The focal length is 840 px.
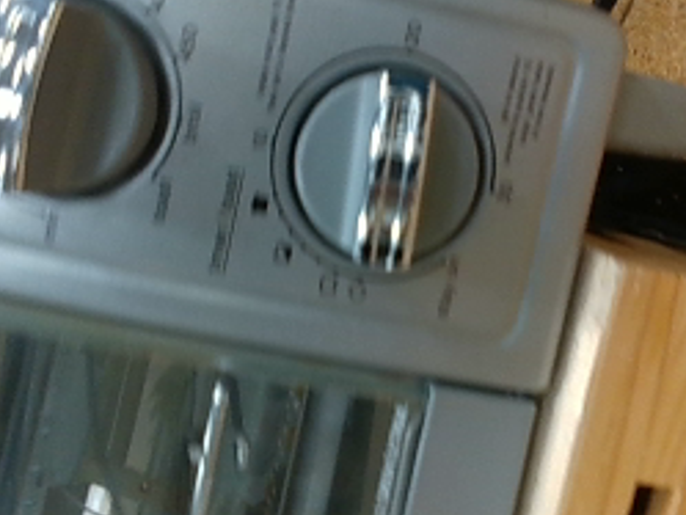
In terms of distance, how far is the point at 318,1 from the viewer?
15.6 centimetres

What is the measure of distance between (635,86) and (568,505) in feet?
0.295

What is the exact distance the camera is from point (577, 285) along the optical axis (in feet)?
0.566

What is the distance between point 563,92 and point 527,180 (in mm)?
18

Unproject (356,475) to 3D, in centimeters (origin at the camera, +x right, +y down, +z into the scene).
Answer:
(0.3, 4.5, 17.7)

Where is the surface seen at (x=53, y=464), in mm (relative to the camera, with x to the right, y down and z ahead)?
(-59, 42, 178)

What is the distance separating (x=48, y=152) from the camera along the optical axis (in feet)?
0.478

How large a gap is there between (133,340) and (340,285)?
4.2 centimetres

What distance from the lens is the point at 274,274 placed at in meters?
0.164

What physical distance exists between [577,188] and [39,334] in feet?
0.362

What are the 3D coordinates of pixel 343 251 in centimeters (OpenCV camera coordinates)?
(0.0, -0.1, 16.4)

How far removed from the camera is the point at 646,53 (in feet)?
0.995

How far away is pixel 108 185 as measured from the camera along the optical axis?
161 mm

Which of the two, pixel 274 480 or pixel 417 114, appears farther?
pixel 274 480

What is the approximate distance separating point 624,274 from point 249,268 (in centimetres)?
7.3

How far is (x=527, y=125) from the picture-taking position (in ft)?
0.534

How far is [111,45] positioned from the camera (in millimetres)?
152

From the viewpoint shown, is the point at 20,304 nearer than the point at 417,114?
No

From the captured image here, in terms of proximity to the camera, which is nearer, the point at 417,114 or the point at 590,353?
the point at 417,114

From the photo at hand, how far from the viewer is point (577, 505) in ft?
0.561

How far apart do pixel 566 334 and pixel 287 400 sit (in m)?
0.059
